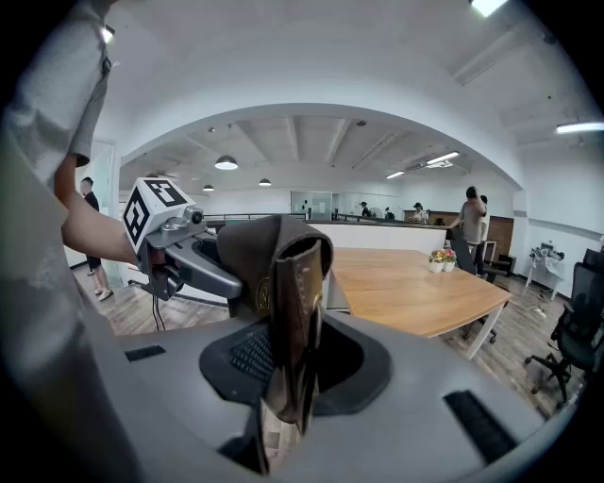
Distance from camera to the spot at <382, 180>: does it exceed 3.1 m? Write 1 for yes and 0 for no.
1
What's the length of the vector from the spot at <364, 230> to the spot at <330, 174>?
5.32 m
From the camera, how far is the spot at <364, 230>?
1.31 m
does the spot at <377, 253> sit closer to the lens than the spot at <330, 174> does
Write 1 for yes and 0 for no.
1
From the viewpoint of this shot, is the spot at <394, 260> under 0.4 m away? Write 1 for yes and 0 for no.
0
how far apart the spot at <394, 260> and the spot at <235, 174>
6.76 m
